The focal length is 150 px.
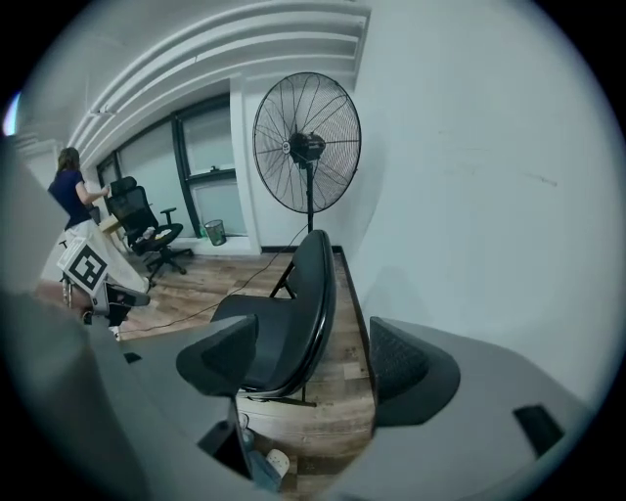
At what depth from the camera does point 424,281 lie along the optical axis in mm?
388

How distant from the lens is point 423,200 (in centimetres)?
39.2

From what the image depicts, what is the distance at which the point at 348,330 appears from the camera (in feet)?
3.09

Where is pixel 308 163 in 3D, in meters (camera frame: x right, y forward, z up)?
(-0.031, 0.800, 0.494)

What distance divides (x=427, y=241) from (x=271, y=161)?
0.88m

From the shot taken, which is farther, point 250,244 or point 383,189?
point 250,244

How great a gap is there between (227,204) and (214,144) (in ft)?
2.37

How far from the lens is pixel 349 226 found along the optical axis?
1.30 meters

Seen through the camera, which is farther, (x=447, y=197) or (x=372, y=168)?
(x=372, y=168)

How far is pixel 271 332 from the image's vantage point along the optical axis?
0.55 metres

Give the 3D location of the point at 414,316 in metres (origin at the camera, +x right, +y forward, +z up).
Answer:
(0.335, 0.416, -0.228)

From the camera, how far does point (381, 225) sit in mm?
687

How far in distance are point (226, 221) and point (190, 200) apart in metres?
0.58

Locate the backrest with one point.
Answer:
(311, 293)

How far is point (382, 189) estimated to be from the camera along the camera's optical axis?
66.1cm

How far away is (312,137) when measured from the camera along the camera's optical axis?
0.70 meters

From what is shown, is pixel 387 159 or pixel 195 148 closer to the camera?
pixel 387 159

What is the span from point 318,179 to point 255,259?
3.758 feet
